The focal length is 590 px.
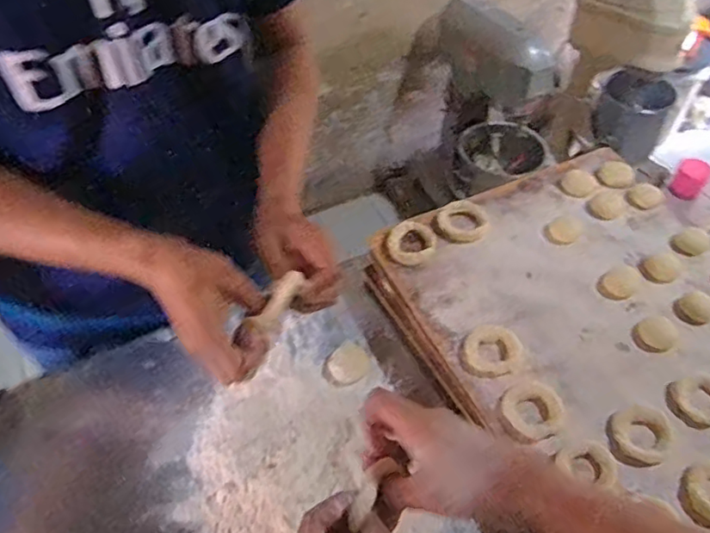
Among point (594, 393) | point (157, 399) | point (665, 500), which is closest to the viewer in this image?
point (665, 500)

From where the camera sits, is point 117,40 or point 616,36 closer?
point 117,40

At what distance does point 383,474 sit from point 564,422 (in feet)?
0.83

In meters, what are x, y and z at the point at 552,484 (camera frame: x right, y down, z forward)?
(0.197, 0.217, 0.572)

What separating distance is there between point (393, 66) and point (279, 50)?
1385mm

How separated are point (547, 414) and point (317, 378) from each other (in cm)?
26.6

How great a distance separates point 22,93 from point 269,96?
24.5cm

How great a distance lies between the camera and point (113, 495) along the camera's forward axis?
639 millimetres

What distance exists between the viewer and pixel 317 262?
0.60m

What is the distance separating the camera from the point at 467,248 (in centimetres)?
76.5

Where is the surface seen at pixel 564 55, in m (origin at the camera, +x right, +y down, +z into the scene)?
(0.747, -0.749, 2.046)

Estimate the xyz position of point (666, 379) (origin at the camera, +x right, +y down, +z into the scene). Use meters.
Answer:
(0.349, 0.126, 0.631)

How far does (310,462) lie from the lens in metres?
0.62

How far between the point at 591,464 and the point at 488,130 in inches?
63.51

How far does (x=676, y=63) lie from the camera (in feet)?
6.15

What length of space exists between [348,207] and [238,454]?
1.73 meters

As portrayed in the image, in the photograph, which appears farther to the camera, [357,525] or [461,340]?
[461,340]

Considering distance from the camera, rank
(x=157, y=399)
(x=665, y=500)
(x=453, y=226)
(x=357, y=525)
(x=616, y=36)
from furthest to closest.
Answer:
(x=616, y=36) → (x=453, y=226) → (x=157, y=399) → (x=665, y=500) → (x=357, y=525)

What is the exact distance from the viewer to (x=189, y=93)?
67.6 cm

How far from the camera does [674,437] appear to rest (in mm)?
583

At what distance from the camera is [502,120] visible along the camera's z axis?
196.4cm

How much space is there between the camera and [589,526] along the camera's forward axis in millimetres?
548

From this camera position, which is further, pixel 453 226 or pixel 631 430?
pixel 453 226
